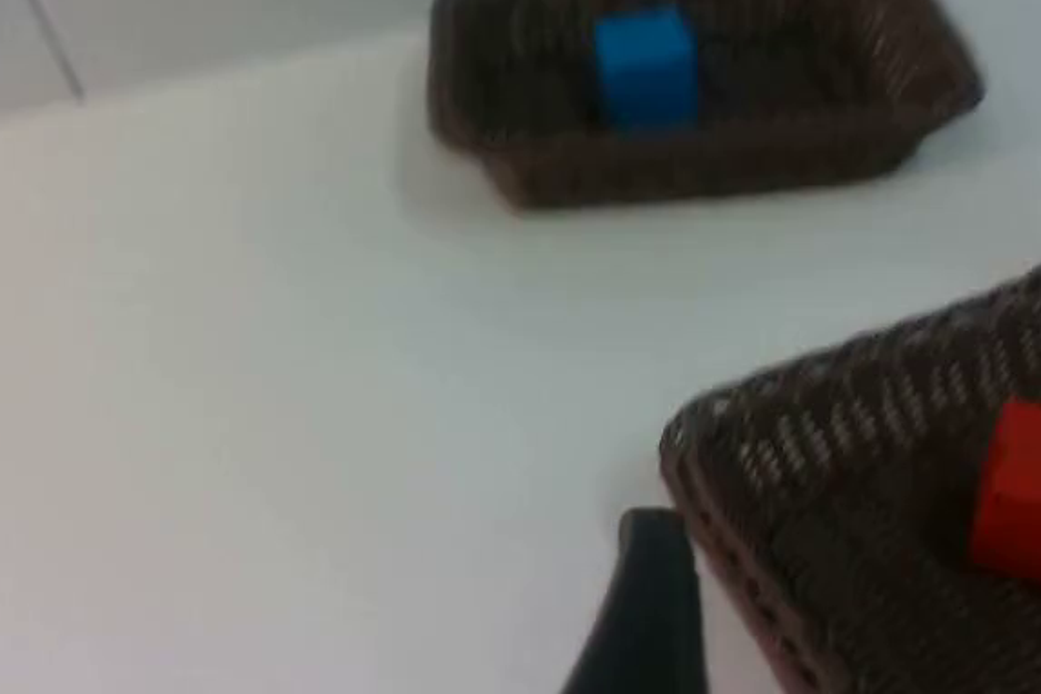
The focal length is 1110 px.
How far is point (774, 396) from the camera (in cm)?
45.3
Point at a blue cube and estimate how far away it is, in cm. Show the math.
Location: (647, 68)
Edge pixels: (600, 76), (694, 65)
Size in the image = sqrt((694 - 600)^2 + (76 - 65)^2) = 95 px
Real size: about 5.3 cm
Distance = focal length * real size / size in the image = 1110 * 5.3 / 95 = 61.9 cm
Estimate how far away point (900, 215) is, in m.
0.611
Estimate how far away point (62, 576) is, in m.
0.480
